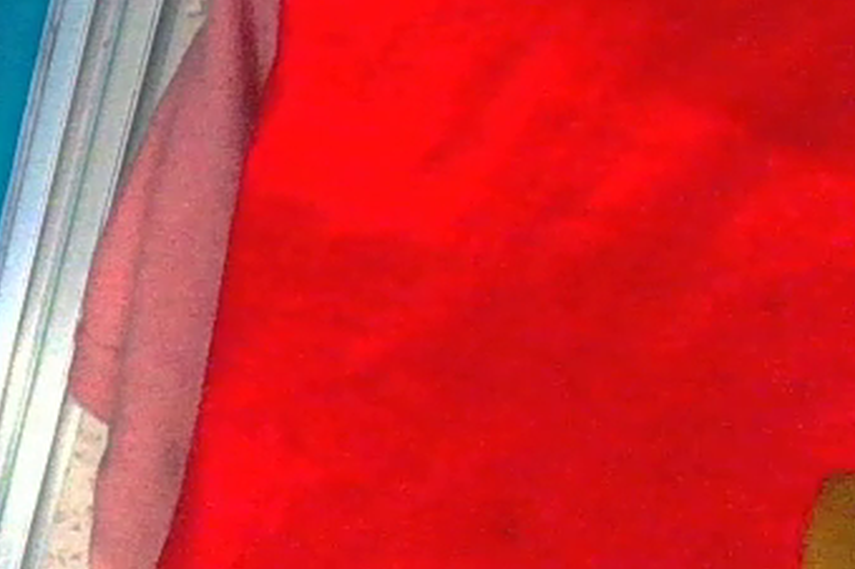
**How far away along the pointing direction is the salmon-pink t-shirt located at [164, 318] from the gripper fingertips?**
Something like 9.4 cm.

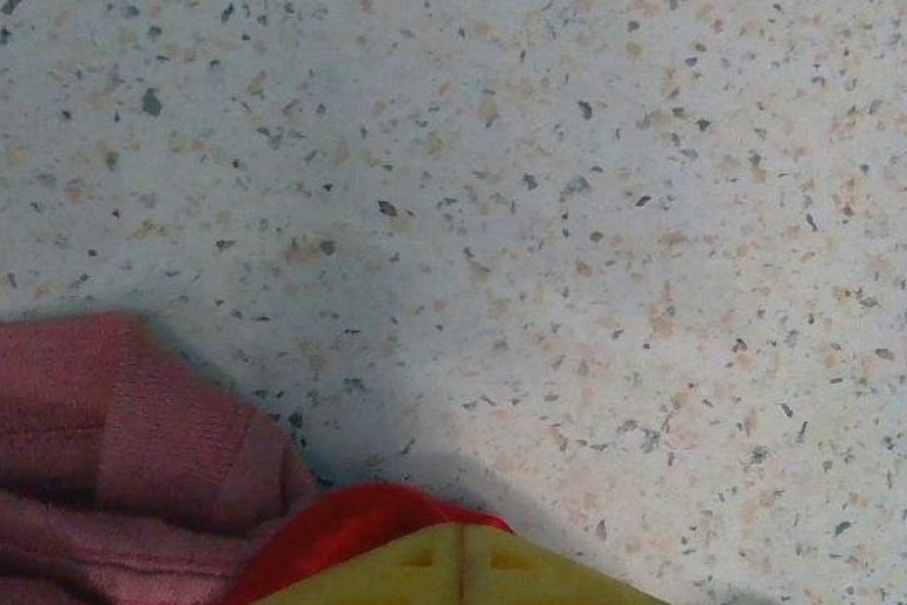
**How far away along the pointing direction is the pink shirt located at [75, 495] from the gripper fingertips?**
Something like 1.3 cm.

